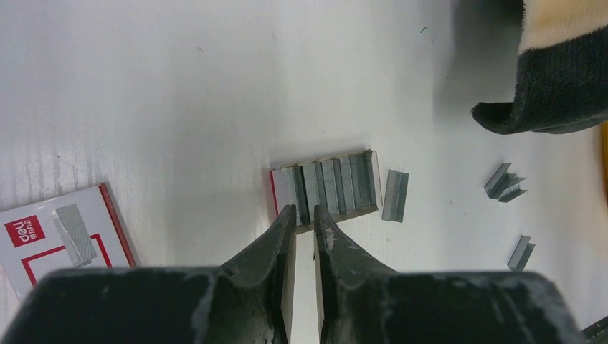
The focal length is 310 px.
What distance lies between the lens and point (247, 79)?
171mm

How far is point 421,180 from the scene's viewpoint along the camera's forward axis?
0.23 metres

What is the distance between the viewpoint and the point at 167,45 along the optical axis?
152 millimetres

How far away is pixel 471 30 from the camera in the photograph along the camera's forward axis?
0.848 feet

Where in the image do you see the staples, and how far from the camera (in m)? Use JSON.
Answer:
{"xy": [337, 183], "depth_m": 0.198}

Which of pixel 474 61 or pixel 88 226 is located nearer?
pixel 88 226

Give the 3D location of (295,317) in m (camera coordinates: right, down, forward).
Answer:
(-0.008, 0.088, 0.188)

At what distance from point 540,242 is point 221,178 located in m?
0.33

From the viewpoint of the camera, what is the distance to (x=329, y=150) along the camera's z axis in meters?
0.20

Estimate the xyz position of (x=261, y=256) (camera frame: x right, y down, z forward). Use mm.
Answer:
(-13, 23, 85)

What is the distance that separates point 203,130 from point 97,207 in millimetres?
59

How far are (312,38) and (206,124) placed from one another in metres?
0.08

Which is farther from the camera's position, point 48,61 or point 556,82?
point 556,82

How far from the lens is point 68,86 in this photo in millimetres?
134

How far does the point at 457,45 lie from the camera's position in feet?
0.82

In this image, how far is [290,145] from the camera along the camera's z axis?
0.18 meters

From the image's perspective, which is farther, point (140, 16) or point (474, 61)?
point (474, 61)

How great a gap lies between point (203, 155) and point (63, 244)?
69mm
